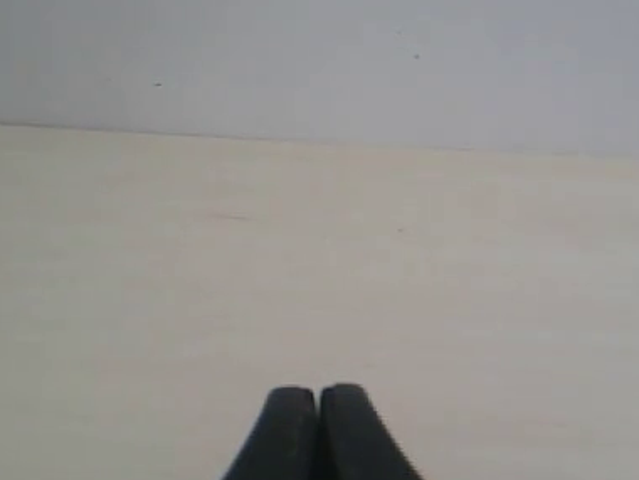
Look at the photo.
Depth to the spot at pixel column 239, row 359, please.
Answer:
45.3 centimeters, roughly.
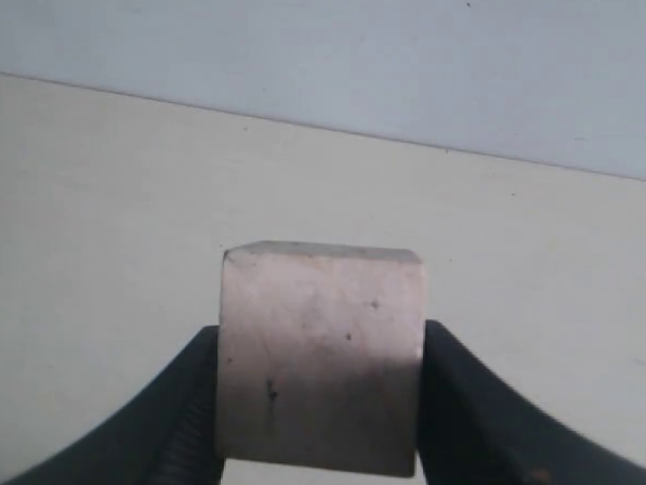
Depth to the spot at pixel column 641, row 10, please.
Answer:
27.9 centimeters, roughly.
